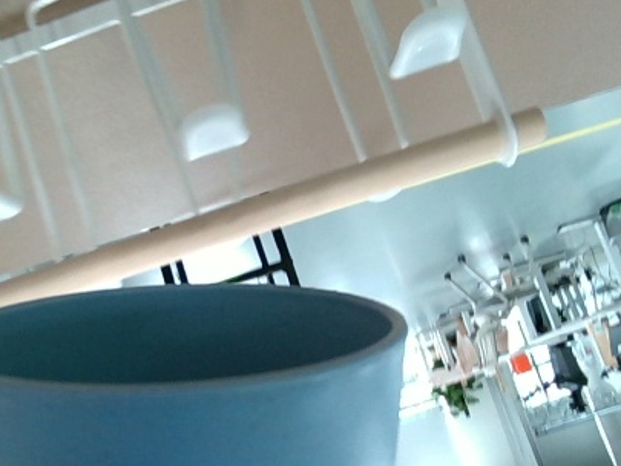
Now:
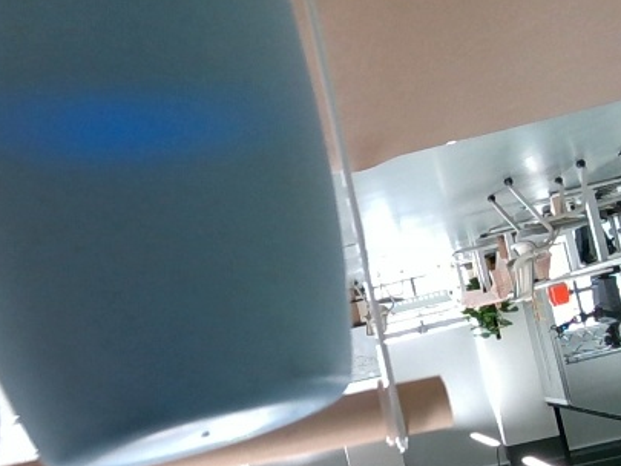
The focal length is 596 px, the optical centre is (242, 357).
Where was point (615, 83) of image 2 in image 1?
[572, 81]
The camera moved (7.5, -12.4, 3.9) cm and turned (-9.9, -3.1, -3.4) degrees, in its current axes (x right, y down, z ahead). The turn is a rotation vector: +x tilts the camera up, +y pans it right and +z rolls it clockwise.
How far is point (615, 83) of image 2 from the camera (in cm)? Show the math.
In image 1: (572, 81)
Lens distortion: small
With the camera's turn undone = (572, 81) rotated by (9.9, 3.1, 3.4) degrees = (674, -44)
Disparity in y = -44 − 83 = -127 px
Pixels from centre = -44 − 357 = -401 px
Depth = (focal length × move down − pixels from centre × move ahead) ÷ disparity = (596 × (-12.4) − (-401) × 3.9) ÷ (-127) = (-7390.4 − (-1563.9)) ÷ (-127) = -5826.5 ÷ (-127) = 45.9 cm
